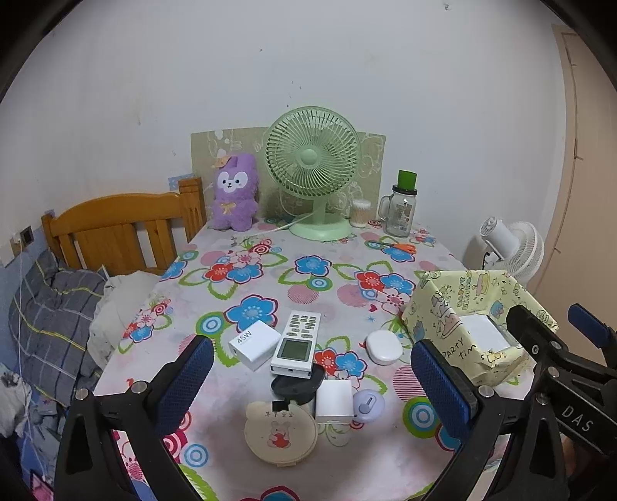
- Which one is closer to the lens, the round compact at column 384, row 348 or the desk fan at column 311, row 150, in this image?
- the round compact
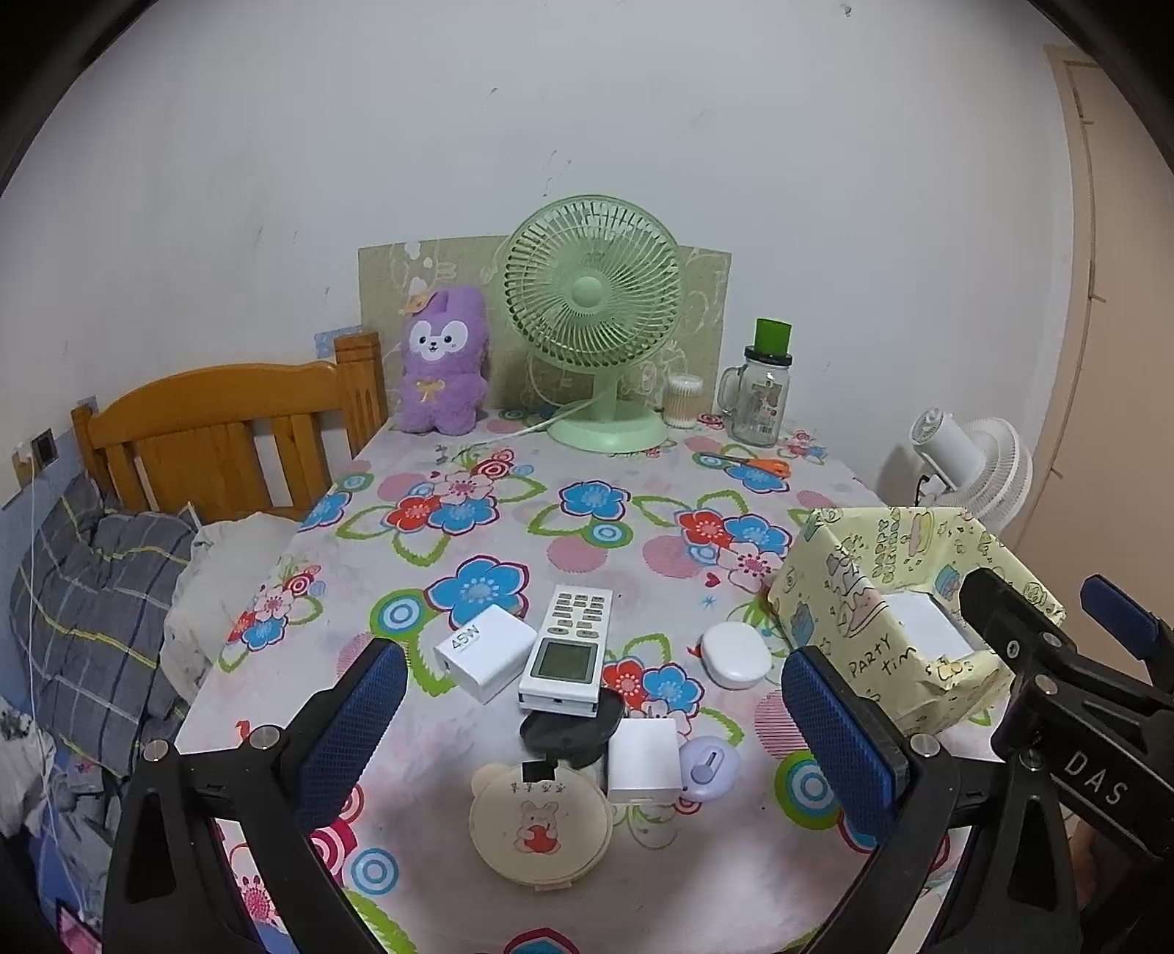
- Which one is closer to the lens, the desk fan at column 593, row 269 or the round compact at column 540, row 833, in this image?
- the round compact
